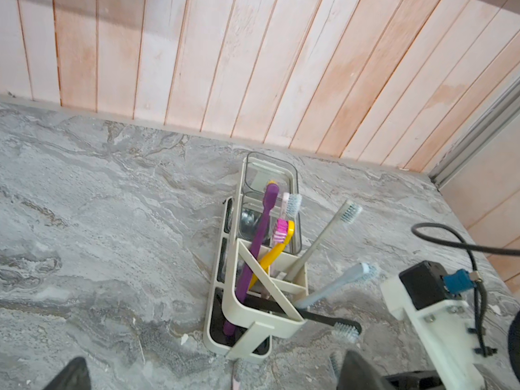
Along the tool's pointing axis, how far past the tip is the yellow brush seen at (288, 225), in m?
0.153 meters from the fingertips.
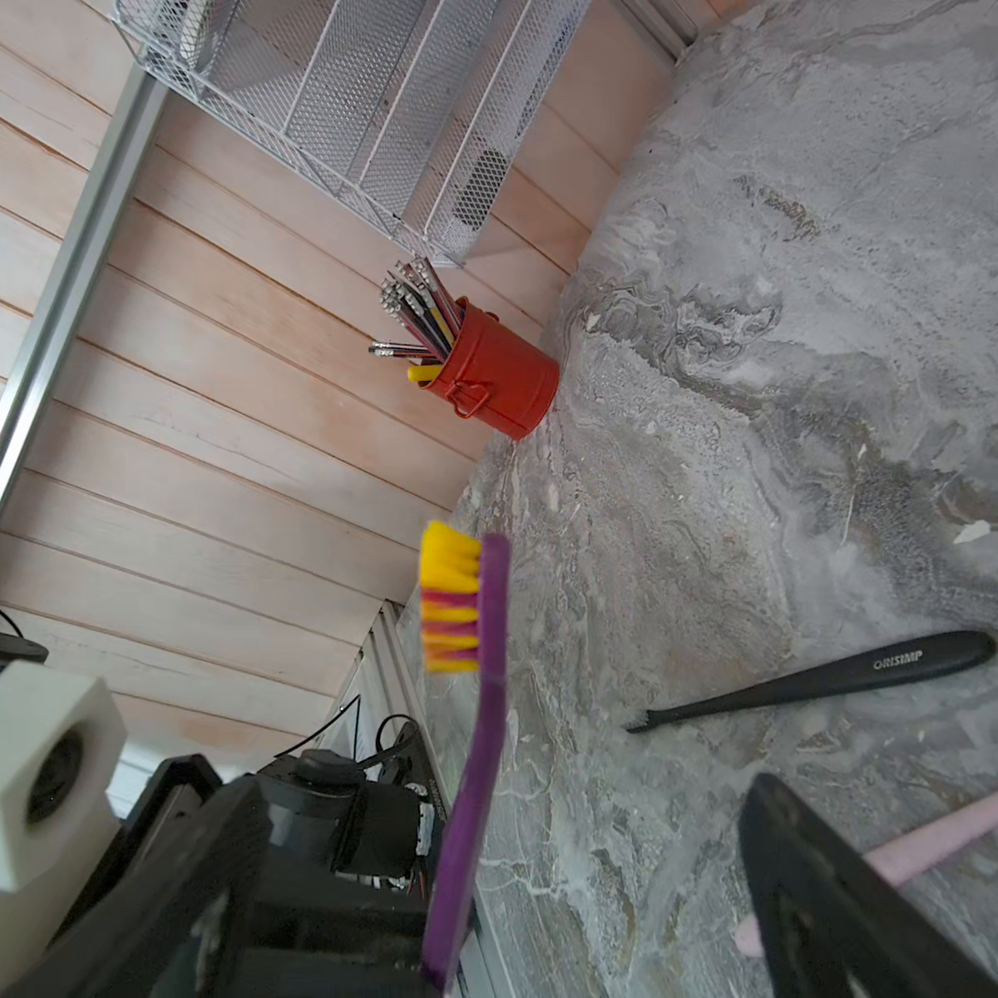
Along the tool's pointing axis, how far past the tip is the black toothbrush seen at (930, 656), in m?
0.110 meters from the fingertips.
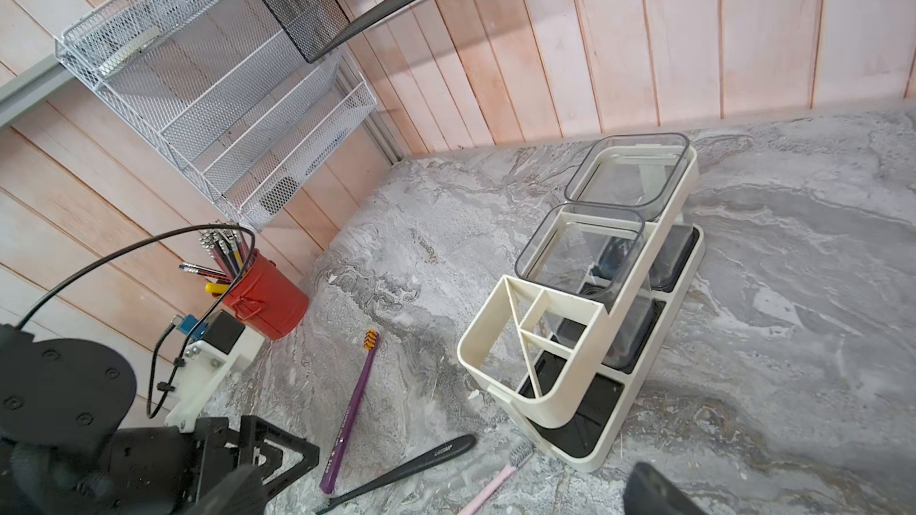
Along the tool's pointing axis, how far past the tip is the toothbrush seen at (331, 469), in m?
0.215 meters from the fingertips.
